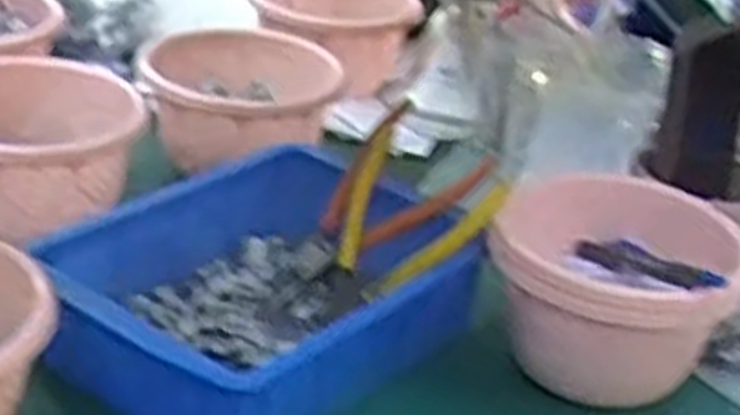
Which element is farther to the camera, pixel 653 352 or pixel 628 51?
pixel 628 51

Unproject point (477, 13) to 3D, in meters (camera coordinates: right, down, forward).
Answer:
(0.097, -0.174, 1.127)

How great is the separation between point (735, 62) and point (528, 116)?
0.747 ft

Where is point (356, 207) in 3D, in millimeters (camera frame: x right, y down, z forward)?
(-9, 0, 813)

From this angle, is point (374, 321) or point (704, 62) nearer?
point (374, 321)

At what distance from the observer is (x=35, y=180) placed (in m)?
0.805

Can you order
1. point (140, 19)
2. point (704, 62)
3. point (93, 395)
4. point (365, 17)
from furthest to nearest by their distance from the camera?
point (365, 17)
point (140, 19)
point (704, 62)
point (93, 395)

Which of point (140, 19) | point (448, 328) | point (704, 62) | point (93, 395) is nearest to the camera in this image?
point (93, 395)

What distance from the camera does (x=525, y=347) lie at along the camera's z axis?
0.751m

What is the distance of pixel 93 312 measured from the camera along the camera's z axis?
2.150 feet

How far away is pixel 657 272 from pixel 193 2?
2.624 ft

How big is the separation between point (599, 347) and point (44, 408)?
31.6cm

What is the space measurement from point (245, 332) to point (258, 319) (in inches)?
0.71

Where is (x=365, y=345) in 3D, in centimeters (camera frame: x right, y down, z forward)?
(-0.3, 8.0, 71.7)

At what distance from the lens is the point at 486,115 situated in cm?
109.0

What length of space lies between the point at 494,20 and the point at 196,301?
0.446 m

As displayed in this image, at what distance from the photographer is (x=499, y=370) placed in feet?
2.562

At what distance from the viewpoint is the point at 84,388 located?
683mm

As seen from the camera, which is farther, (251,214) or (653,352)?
(251,214)

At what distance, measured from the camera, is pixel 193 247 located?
0.826 m

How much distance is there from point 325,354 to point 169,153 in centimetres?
30.4

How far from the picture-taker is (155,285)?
0.792 metres

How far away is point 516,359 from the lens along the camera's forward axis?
0.784 meters
